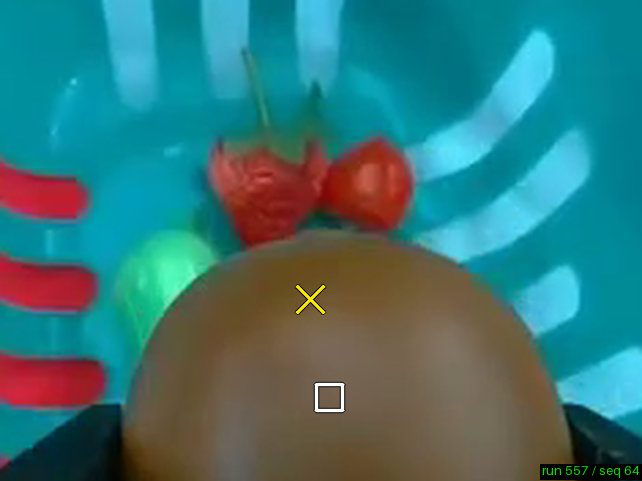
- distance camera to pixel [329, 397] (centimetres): 8.0
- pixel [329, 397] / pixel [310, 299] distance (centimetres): 1.1
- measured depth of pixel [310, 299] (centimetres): 8.7
